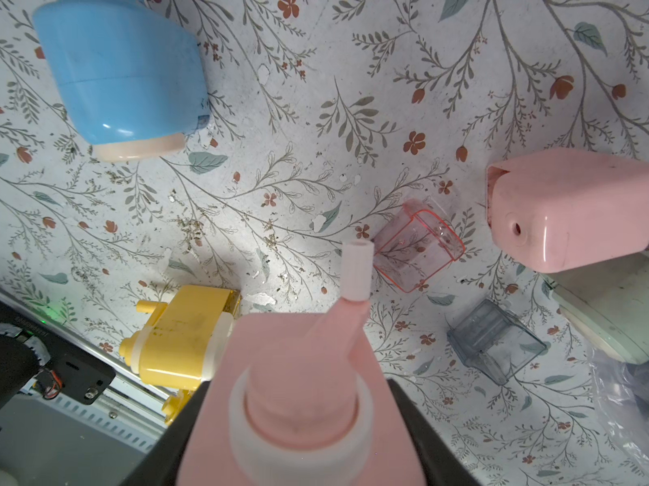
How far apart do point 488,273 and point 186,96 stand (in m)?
0.29

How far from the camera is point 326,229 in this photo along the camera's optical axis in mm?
248

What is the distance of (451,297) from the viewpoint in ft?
0.94

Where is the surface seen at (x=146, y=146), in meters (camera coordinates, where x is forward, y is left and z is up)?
(0.139, 0.096, 0.049)

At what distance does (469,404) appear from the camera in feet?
1.17

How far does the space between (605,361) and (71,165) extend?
20.33 inches

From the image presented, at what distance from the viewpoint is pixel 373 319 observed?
29.3cm

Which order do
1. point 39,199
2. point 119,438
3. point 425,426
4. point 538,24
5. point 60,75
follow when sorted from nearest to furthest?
point 425,426 → point 60,75 → point 538,24 → point 39,199 → point 119,438

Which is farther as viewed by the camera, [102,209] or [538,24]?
[102,209]

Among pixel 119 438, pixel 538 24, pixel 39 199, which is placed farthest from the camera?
pixel 119 438

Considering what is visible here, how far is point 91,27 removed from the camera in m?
0.11

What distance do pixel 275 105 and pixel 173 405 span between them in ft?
0.86

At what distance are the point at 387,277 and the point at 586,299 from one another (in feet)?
0.47

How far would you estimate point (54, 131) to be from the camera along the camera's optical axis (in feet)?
0.66

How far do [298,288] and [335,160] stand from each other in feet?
0.40

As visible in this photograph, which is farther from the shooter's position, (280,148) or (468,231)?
(468,231)

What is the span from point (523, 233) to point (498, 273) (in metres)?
0.11

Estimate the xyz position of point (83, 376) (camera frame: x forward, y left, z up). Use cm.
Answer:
(29.9, 28.1, -14.7)

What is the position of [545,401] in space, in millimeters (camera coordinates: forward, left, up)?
(358, -272, -183)

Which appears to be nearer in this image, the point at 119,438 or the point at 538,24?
the point at 538,24

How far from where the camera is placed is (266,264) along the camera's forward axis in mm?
260

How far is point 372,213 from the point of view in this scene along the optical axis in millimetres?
243

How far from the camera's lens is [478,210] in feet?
0.81
